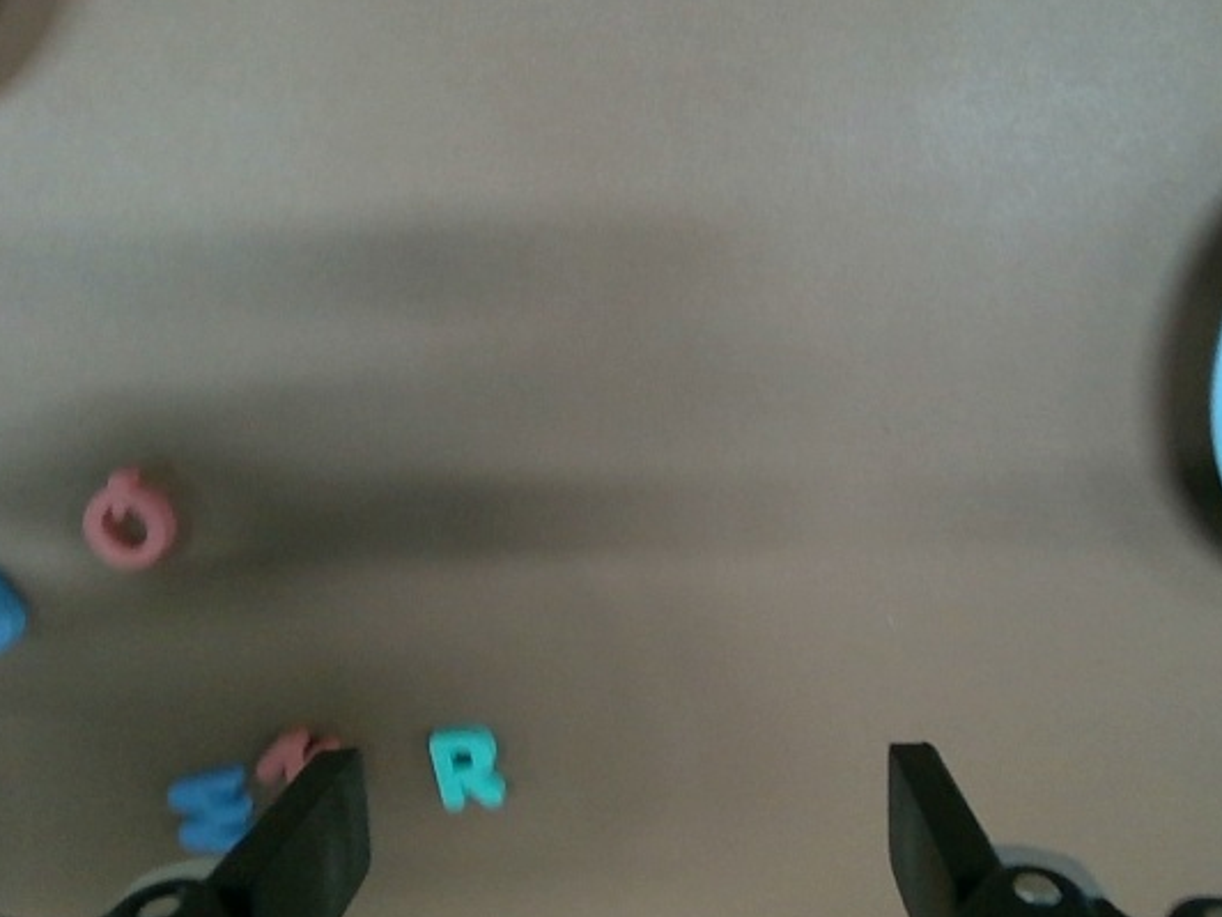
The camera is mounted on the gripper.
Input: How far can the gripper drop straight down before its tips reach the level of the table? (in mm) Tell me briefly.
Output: To bring its tips level with the table, the hand must descend 177 mm.
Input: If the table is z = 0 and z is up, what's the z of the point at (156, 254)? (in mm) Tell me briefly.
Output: Relative to the table, the height of the point at (156, 254) is 0 mm.
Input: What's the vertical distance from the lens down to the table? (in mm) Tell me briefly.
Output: The lens's height over the table is 320 mm.
